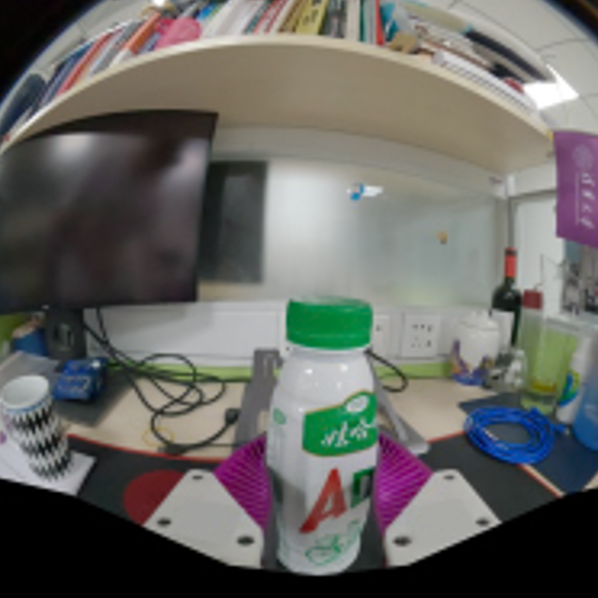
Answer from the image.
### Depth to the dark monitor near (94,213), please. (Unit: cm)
32.6 cm.

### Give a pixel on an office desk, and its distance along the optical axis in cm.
(207,425), 34.2 cm

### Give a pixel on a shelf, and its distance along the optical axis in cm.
(281,85), 30.7 cm

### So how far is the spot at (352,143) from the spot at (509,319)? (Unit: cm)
46.7 cm.

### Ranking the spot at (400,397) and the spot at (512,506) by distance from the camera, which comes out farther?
The spot at (400,397).

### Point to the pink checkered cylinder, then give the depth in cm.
Not in this picture.

